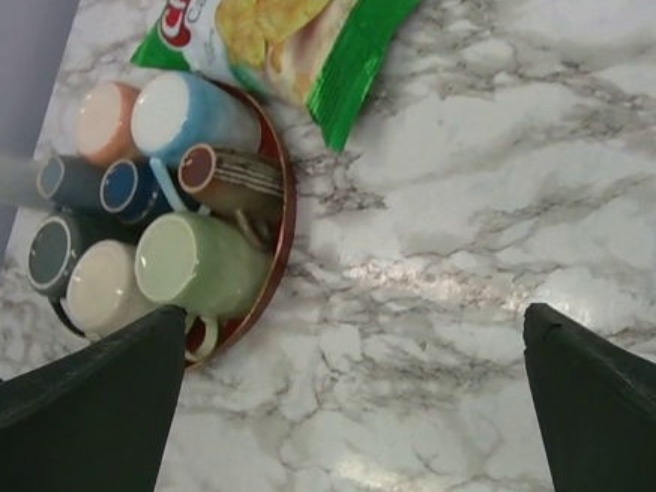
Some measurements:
Q1. Under 70 centimetres from the camera, the surface at column 376, row 104? Write 1 for yes and 0 for no.
A1. 1

Q2. So how far is the surface at column 376, row 104 from the surface at column 312, row 161?
A2. 7.8 centimetres

Q3. In this image, which is closer: the surface at column 312, row 161 or the surface at column 598, row 203?
A3. the surface at column 598, row 203

Q4. Length of the straight line joining the surface at column 415, row 434 and the surface at column 598, row 203?
A4. 21.5 centimetres

Q5. Of the surface at column 11, row 123 and the surface at column 415, row 434, which sits deeper in the scene?
A5. the surface at column 11, row 123

Q6. I want the one farther from the camera, the surface at column 323, row 348 or the surface at column 620, row 77.
A6. the surface at column 323, row 348

Q7. Estimate, in the real 3D scene, the distance from the surface at column 11, row 123 to the surface at column 323, row 348.
A7. 57.8 centimetres

